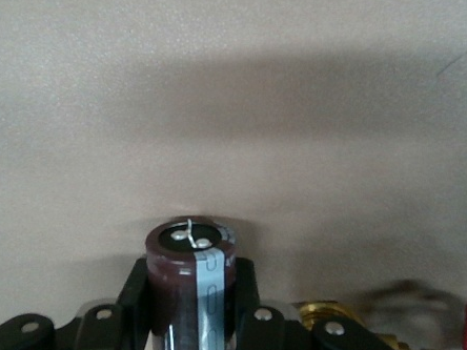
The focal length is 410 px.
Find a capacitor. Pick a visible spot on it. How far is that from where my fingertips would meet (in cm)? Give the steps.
Where the fingertips would meet: pixel (193, 297), depth ≈ 16.4 cm
Capacitor: pixel (188, 249), depth ≈ 13.4 cm
Forward = object depth − fingertip depth = 13.4 − 16.4 = -3.0 cm
Right of the fingertips ≈ 0.0 cm
Down from the fingertips ≈ -2.7 cm
Distance = √(forward² + right² + down²) = √((-3.0)² + 0.0² + (-2.7)²) = 4.0 cm
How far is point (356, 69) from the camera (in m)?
0.143
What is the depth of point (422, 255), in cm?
15.1
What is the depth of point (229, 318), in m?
0.138
